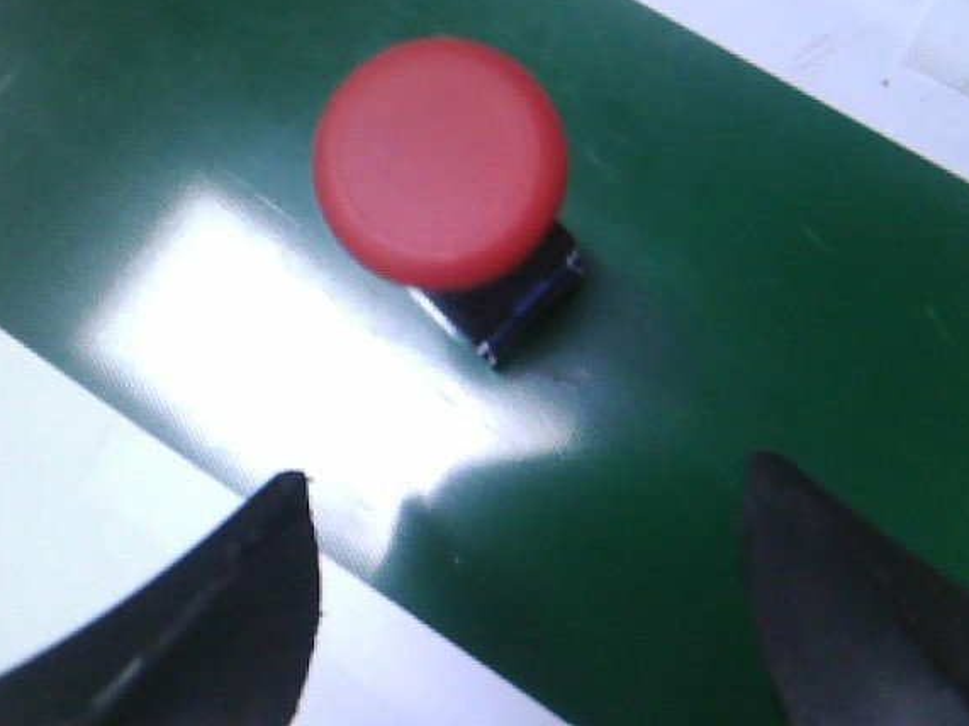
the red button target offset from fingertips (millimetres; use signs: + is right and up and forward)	-14, 50, 18
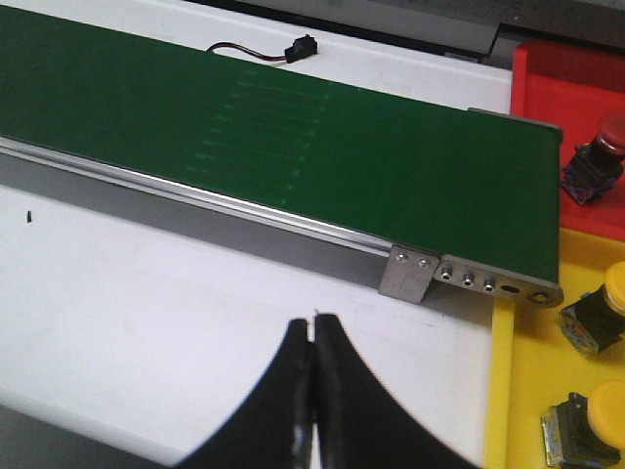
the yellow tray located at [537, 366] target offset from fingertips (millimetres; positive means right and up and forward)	161, -150, 196
